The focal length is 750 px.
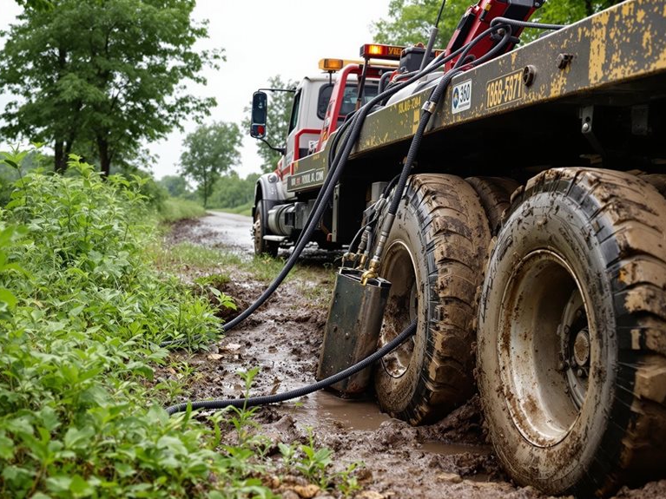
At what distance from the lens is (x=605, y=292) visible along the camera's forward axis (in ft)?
7.38

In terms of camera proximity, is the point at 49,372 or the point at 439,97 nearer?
the point at 49,372

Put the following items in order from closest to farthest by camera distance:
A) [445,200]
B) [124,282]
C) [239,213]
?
[445,200] → [124,282] → [239,213]

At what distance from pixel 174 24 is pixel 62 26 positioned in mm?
3011

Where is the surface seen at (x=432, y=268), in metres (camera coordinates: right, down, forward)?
(0.47, 0.09, 3.55)

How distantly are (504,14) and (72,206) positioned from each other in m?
3.30

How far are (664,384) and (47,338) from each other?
2.26 meters

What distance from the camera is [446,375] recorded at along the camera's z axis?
11.2ft

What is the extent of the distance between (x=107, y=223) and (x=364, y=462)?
3.33 metres

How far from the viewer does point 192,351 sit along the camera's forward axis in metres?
4.81

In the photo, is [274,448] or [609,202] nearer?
[609,202]

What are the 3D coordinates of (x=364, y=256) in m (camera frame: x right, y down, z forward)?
(0.18, 0.04, 4.40)

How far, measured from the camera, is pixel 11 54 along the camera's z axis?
20.4 metres

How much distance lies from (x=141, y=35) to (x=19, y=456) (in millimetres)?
20722

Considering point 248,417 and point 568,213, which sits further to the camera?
point 248,417

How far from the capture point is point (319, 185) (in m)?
6.46

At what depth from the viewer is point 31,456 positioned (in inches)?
87.3

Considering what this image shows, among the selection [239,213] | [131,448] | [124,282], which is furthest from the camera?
[239,213]

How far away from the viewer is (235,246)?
1467cm

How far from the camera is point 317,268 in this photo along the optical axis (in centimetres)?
973

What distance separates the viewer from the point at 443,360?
134 inches

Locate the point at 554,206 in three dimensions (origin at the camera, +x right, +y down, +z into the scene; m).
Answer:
(0.78, -0.15, 2.63)

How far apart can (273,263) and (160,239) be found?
3.63 m
